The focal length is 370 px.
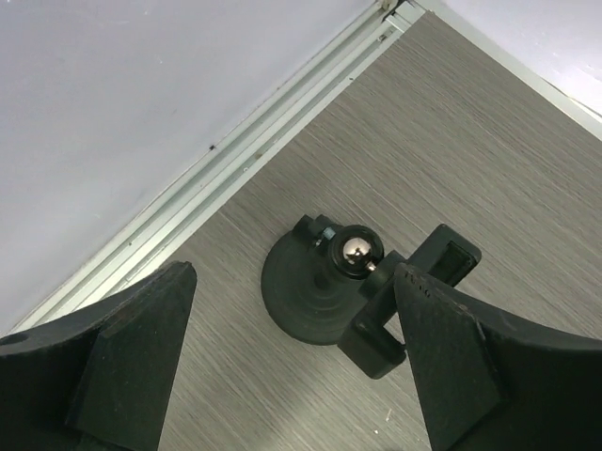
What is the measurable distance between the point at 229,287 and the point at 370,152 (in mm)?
196

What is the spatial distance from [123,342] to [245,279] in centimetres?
25.6

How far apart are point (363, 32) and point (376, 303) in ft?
1.284

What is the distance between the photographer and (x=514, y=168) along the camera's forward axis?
38.4 centimetres

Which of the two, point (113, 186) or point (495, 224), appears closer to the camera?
point (113, 186)

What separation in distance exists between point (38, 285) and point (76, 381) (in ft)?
1.151

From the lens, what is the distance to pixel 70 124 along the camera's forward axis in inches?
9.74

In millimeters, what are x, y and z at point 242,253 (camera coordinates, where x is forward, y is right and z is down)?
(351, -57, 24)

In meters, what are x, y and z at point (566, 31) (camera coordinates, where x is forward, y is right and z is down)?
(0.384, 0.278, -0.206)

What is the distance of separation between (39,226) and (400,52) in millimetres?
397

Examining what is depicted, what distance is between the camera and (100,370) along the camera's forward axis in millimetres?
79

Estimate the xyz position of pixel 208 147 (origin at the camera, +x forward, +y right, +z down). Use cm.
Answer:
(41.6, -10.6, -9.1)

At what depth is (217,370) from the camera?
325 millimetres

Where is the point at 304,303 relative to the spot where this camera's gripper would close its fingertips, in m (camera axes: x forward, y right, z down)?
(0.175, 0.005, 0.049)

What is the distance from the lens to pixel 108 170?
0.314 metres

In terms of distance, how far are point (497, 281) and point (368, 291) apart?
253mm

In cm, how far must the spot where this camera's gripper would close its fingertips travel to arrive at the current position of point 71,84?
19.2

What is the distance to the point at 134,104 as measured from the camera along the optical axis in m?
0.281

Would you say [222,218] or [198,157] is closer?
[222,218]

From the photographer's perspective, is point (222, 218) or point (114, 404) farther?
point (222, 218)

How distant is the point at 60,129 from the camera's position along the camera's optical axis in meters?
0.244

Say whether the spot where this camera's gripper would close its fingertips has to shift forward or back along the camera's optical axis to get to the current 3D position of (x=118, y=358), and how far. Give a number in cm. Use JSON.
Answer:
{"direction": "back", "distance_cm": 6.2}

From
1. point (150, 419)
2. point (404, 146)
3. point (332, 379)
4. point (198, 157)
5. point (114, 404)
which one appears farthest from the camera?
point (198, 157)

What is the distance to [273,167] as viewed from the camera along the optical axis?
37.3 centimetres

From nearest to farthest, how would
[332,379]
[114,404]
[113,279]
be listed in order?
[114,404]
[332,379]
[113,279]

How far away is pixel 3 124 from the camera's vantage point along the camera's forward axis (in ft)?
0.694

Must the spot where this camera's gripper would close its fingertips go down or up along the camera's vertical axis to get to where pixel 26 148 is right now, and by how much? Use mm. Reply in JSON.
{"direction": "up", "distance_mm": 69}
